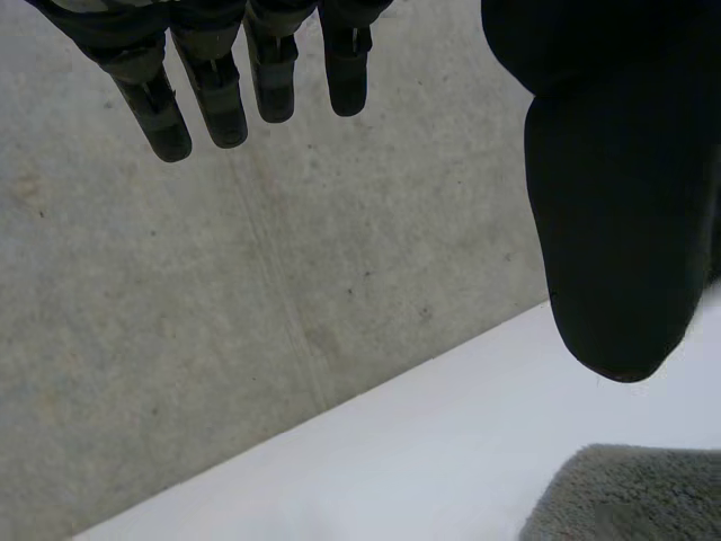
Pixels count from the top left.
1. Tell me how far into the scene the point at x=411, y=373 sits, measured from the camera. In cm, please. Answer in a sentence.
The camera sees the point at x=411, y=373 at a depth of 68.8 cm.
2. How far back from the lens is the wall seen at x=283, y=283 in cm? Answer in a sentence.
The wall seen at x=283, y=283 lies at roughly 64.0 cm from the camera.
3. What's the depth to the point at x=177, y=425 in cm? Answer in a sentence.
The point at x=177, y=425 lies at roughly 57.4 cm from the camera.
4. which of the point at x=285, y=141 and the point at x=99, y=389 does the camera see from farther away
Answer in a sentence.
Of the point at x=285, y=141 and the point at x=99, y=389, the one farther from the camera is the point at x=285, y=141.
